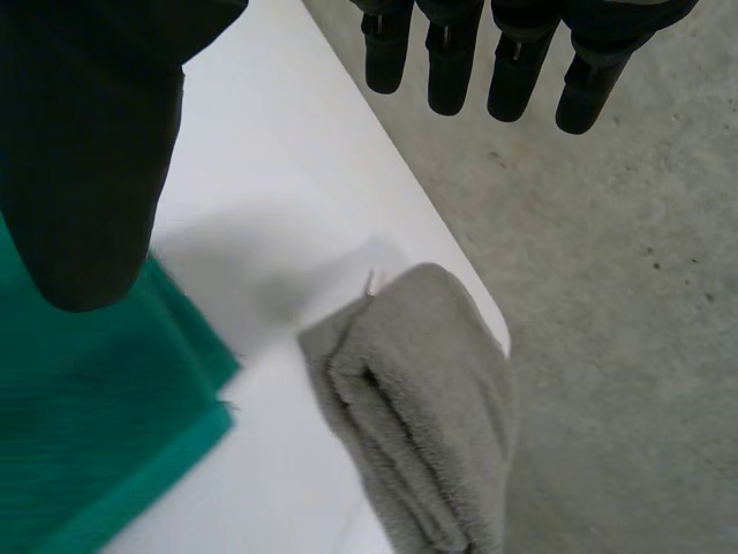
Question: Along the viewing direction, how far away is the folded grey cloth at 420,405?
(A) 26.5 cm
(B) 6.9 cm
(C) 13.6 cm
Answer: A

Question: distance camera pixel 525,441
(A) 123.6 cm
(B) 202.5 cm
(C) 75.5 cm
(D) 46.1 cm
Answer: C

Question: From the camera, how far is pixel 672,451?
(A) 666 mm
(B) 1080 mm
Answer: A

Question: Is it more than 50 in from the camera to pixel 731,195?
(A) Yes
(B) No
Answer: B

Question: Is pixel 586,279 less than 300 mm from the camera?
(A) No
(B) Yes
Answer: A

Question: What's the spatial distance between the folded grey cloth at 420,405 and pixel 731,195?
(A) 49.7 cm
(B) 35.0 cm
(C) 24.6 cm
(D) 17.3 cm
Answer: A

